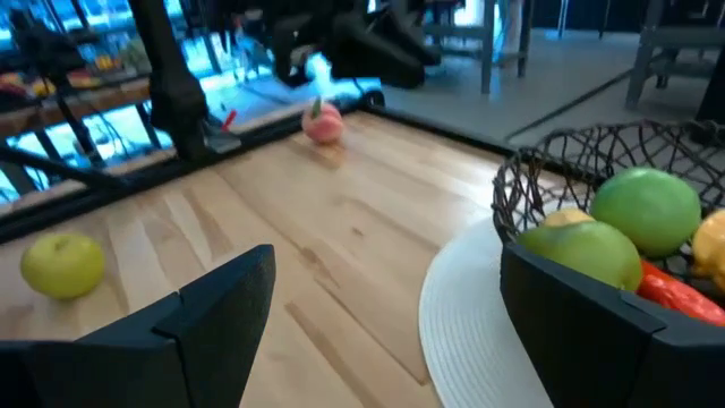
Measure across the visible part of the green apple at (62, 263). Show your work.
Physical size ≈ 7.4 cm
Edges: (62, 234), (62, 298)
Size in pixels = 298 − 234 = 64 px
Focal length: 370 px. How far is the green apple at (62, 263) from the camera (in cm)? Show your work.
Distance = focal length × physical size / size in pixels = 370 × 7.4 / 64 = 42.8 cm
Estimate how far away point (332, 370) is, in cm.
31.1
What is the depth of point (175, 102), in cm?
60.6
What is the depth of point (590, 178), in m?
0.48
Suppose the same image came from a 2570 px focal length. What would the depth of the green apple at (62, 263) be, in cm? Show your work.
Distance = focal length × physical size / size in pixels = 2570 × 7.4 / 64 = 297.2 cm
